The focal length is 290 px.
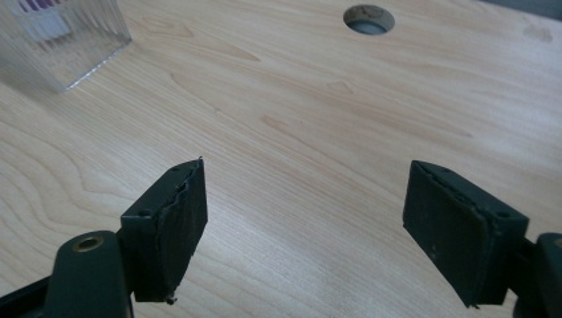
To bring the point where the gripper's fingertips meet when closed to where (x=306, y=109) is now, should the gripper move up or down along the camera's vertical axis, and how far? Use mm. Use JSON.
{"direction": "up", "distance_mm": 47}

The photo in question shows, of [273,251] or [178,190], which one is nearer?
[178,190]

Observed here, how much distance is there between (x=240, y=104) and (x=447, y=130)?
156mm

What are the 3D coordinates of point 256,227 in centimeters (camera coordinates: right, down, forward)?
(-1.4, 4.1, 17.3)

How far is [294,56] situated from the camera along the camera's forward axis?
25.1 cm

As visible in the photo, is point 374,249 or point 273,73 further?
point 273,73

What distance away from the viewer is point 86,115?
21.6 centimetres

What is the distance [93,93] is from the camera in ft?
0.750

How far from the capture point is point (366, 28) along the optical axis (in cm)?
28.5

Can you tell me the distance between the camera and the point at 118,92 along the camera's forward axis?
22.9 cm

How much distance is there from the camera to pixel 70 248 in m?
0.061

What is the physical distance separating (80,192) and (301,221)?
14.3 cm

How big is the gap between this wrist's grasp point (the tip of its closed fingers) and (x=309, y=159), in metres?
0.086

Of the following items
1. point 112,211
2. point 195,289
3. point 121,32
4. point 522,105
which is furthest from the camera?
point 121,32

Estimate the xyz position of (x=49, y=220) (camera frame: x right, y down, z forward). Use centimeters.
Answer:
(-14.1, 3.7, 17.5)

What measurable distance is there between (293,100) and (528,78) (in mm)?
198

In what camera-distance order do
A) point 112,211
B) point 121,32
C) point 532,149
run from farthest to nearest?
point 121,32 > point 532,149 > point 112,211

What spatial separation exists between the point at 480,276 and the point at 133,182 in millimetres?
188

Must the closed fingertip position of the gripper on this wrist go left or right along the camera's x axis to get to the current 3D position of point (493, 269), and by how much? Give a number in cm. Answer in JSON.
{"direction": "right", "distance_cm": 4.0}

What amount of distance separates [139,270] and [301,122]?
0.164m

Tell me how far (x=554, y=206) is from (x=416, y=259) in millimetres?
101

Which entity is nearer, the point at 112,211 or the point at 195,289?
the point at 195,289

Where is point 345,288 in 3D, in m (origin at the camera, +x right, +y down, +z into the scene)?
(0.036, 0.070, 0.156)

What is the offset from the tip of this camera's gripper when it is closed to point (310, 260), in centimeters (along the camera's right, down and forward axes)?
(0.9, 4.9, 5.1)

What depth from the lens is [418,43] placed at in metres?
0.262

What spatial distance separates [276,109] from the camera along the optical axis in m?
0.220

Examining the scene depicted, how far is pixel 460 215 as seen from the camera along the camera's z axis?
0.071 meters
